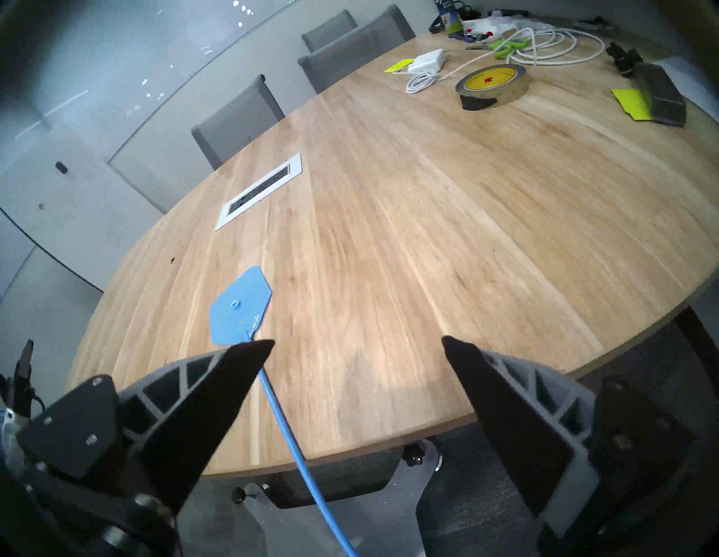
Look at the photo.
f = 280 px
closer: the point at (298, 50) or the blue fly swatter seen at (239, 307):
blue fly swatter seen at (239, 307)
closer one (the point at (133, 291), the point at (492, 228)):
point at (492, 228)
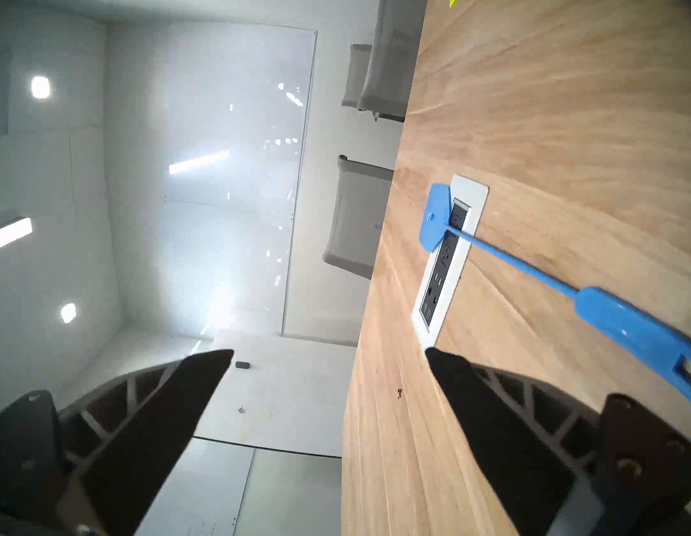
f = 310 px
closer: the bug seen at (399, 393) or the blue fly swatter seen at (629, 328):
blue fly swatter
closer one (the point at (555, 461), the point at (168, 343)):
point at (555, 461)
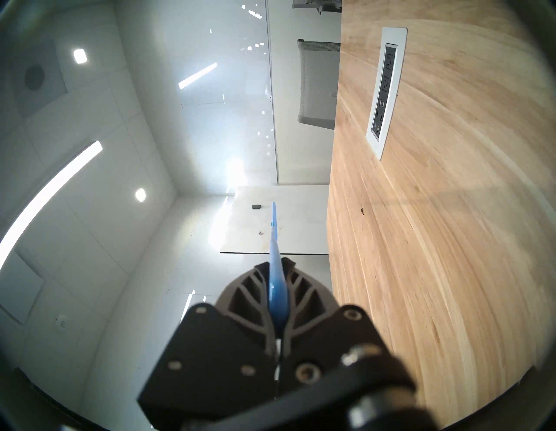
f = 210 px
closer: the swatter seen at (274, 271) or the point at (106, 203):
swatter seen at (274, 271)
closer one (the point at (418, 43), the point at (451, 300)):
point at (451, 300)
